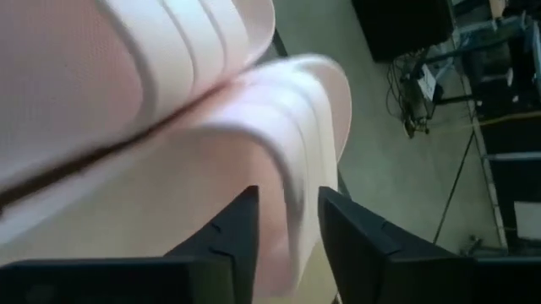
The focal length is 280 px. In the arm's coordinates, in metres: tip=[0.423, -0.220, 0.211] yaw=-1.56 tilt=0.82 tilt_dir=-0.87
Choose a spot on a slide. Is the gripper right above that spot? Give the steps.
Slide: pixel (291, 198)
Spot straight below the gripper: (296, 197)
Offset right in the picture ≈ -0.004 m
Offset up in the picture ≈ -0.001 m
Picture right, in the arm's axes = (cos(yaw), sin(yaw)) = (cos(-1.56), sin(-1.56)) = (0.011, -1.000)
Picture up, in the arm's axes = (-sin(yaw), cos(yaw)) = (1.000, 0.011)
Move = offset right × picture right + offset up × picture up = -0.004 × (0.011, -1.000) + (-0.001) × (1.000, 0.011) = (-0.001, 0.004) m
New position = tip + move = (0.423, -0.220) + (-0.001, 0.004) = (0.422, -0.216) m
Distance to move = √((-0.001)² + 0.004²) = 0.004 m
Lined up (within 0.02 m)? 0.004 < 0.02, so yes
